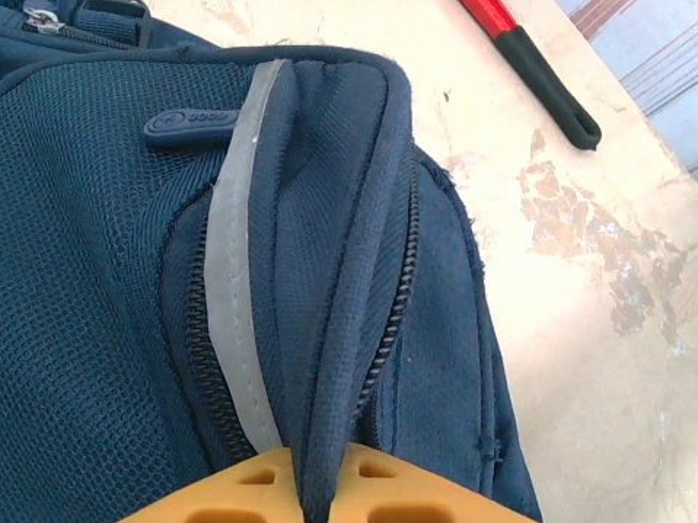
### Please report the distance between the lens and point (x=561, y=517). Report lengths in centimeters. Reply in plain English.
In camera coordinates, point (x=561, y=517) has a depth of 33.9 cm.

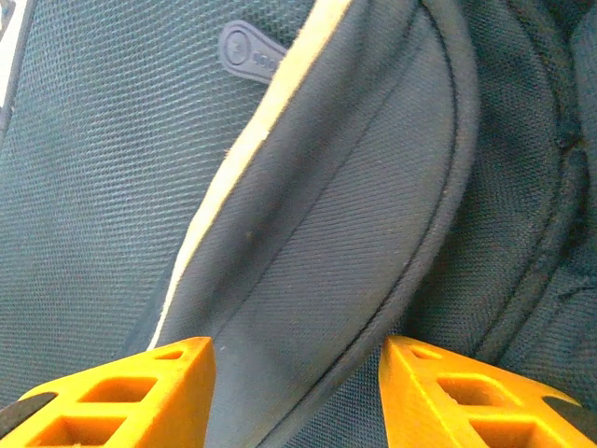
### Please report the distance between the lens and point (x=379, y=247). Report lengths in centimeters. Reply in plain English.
In camera coordinates, point (x=379, y=247) has a depth of 8.6 cm.

